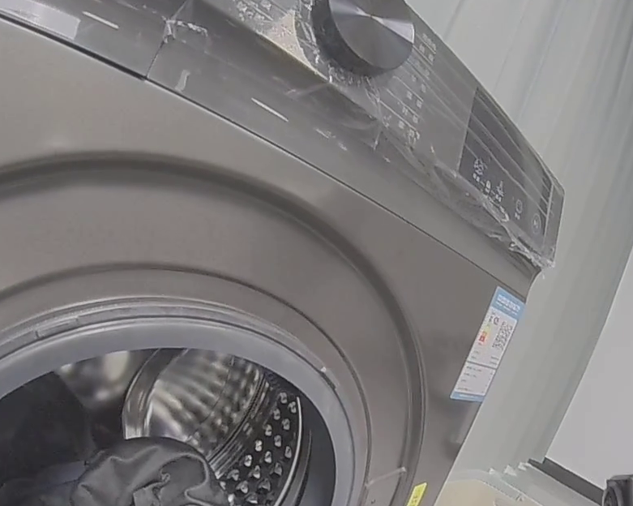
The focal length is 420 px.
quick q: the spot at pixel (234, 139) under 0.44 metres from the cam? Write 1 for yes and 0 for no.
1
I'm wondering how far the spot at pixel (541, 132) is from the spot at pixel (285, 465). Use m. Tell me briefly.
~1.334 metres
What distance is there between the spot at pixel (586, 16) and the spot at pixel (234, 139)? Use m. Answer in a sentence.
The distance is about 1.720 metres.
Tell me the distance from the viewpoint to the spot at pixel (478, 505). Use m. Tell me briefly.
0.839 metres from the camera.
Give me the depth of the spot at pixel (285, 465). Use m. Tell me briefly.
About 0.383 metres from the camera.
